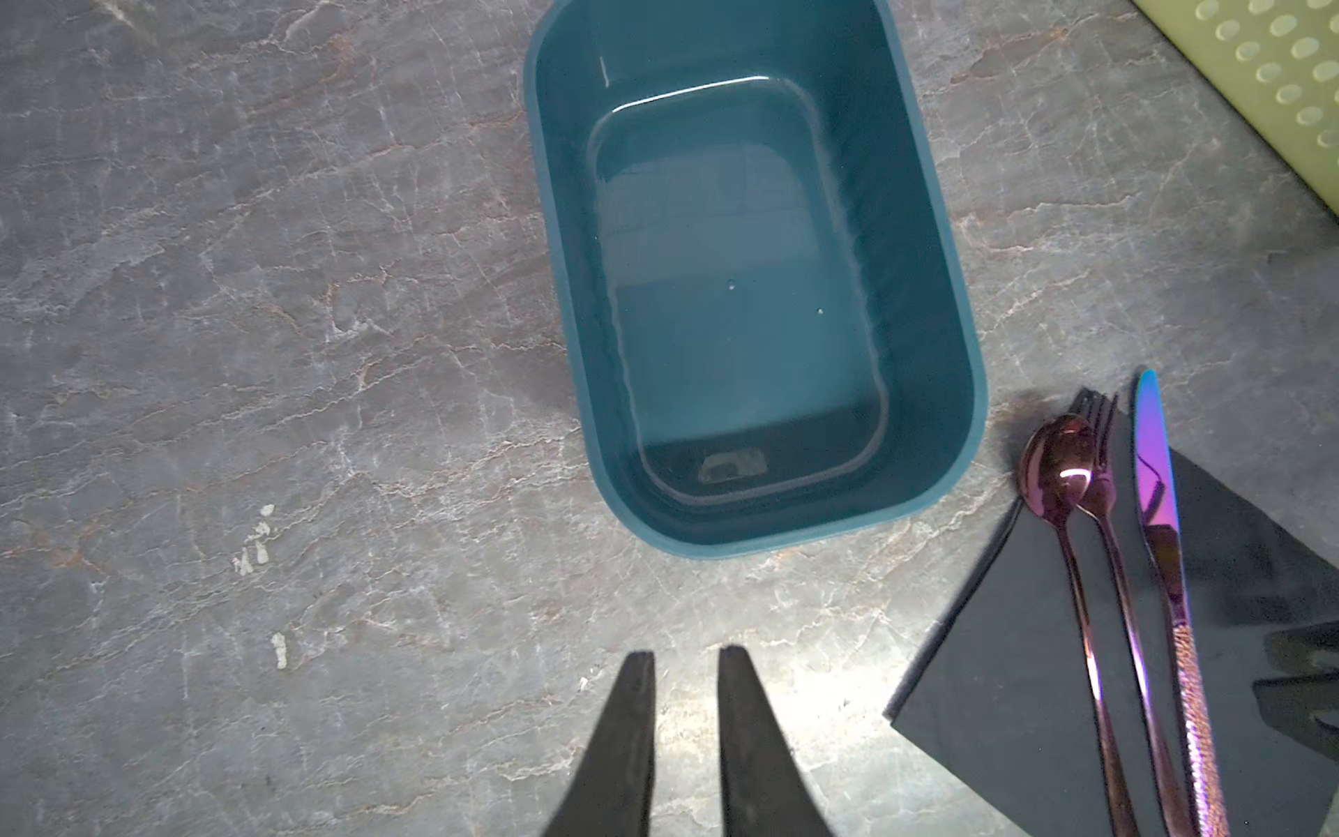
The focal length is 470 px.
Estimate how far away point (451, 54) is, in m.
0.28
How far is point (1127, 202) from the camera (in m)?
0.27
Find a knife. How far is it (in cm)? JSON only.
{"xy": [1155, 483], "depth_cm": 24.9}
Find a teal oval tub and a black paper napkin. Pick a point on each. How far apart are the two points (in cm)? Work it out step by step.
Teal oval tub: pixel (774, 350), depth ≈ 25.5 cm
Black paper napkin: pixel (992, 704), depth ≈ 24.0 cm
Difference in the image plane ≈ 20.2 cm
Depth difference = 25.5 - 24.0 = 1.5 cm
Distance = sqrt(difference in the image plane^2 + depth difference^2) = sqrt(20.2^2 + 1.5^2) = 20.3 cm
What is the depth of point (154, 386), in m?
0.26
